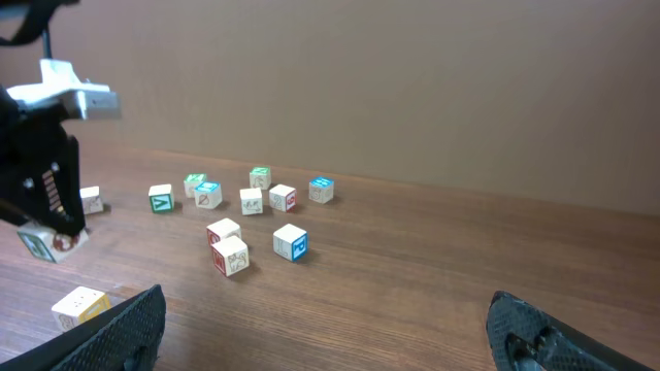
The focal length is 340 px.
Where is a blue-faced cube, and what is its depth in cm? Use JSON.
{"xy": [290, 236], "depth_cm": 39.8}
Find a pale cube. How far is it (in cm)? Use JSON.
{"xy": [84, 304], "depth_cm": 29.1}
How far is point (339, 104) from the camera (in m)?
0.598
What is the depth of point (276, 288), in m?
0.361
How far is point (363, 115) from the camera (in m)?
0.595
